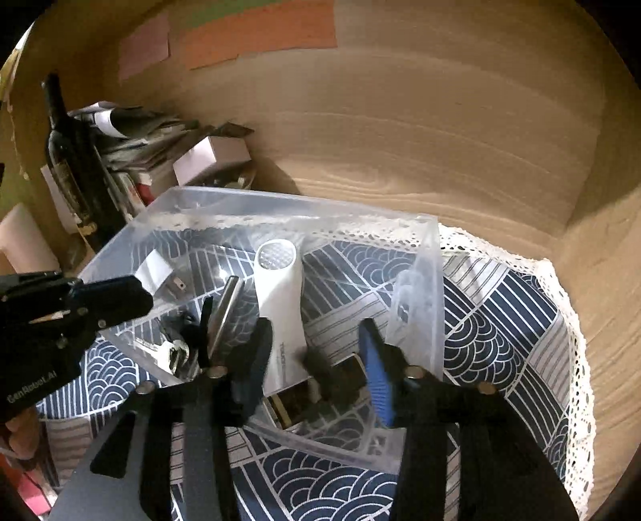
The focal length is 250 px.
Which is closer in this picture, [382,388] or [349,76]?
[382,388]

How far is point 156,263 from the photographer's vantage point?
18.1 centimetres

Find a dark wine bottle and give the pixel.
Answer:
[72,168]

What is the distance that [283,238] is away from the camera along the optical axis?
250mm

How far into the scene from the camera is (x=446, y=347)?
6.45 inches

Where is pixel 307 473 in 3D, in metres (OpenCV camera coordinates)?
(-0.004, 0.123, 0.110)

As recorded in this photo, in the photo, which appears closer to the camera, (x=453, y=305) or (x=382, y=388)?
(x=382, y=388)

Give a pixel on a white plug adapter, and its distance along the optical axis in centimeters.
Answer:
(154, 271), 18.0 centimeters

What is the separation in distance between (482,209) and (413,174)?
95mm

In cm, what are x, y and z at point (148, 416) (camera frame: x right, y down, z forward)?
(-4.9, 4.4, 5.0)

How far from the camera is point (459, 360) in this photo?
0.508 ft

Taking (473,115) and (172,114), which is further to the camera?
(172,114)

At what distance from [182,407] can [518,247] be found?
0.359m

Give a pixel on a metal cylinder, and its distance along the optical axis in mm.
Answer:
[224, 309], 183 mm

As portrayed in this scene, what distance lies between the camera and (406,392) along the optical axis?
0.069m

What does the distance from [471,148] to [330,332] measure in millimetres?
228

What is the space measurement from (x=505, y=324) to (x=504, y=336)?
0.014m

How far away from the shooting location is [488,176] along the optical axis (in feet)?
0.684

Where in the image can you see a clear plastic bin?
(425,249)

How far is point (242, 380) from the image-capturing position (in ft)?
0.232

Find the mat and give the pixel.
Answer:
(501, 301)

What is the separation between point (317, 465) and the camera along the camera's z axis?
11.3 cm
